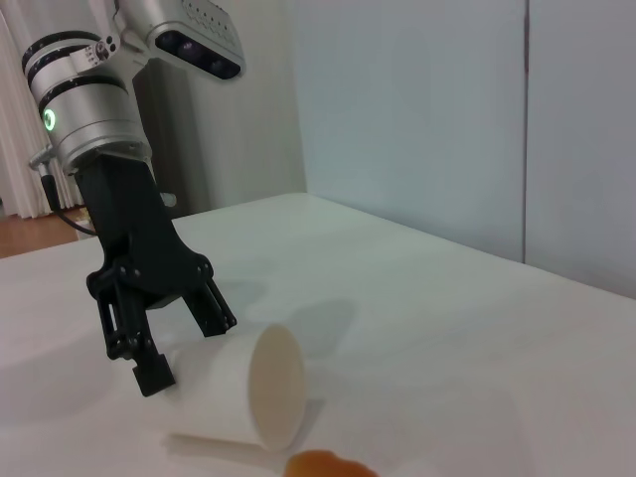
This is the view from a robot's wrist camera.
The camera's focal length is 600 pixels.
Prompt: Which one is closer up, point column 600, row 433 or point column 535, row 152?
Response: Point column 600, row 433

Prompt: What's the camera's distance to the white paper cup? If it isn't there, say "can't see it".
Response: Approximately 32.1 centimetres

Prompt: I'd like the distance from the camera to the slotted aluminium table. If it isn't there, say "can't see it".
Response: can't see it

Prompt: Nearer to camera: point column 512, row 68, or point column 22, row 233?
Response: Point column 512, row 68

